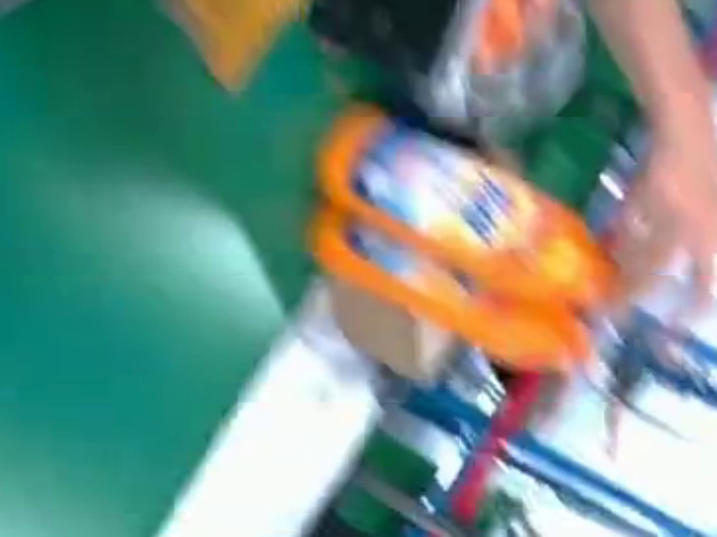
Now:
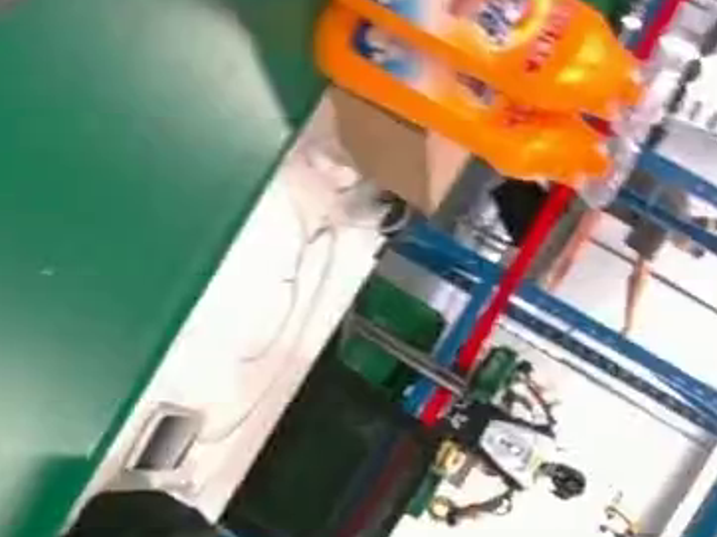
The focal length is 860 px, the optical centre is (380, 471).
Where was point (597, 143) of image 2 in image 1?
[577, 323]
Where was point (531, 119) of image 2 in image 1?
[516, 307]
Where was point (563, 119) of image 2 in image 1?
[545, 307]
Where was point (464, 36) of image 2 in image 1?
[454, 237]
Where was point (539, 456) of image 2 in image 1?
out of view
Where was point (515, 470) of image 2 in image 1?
out of view
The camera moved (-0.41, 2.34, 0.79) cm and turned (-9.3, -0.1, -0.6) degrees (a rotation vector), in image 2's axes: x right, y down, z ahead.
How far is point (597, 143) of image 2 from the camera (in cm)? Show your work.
In image 1: (577, 323)
Lens distortion: small
Corrected for the turn = (577, 323) rotated by (9.3, 0.1, 0.6) degrees = (589, 176)
Parallax in y = 176 − 143 = 33 px
Pixels from centre = 176 − 471 = -295 px
Depth = (focal length × move down − pixels from centre × move ahead) ÷ parallax = (860 × 2.34 − (-295) × 0.79) ÷ 33 = (2012.4 − (-233.05)) ÷ 33 = 2245.45 ÷ 33 = 68.0 cm
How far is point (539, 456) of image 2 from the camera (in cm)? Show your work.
In image 1: out of view, so can't triangulate
Depth by eye ≈ 392.8 cm
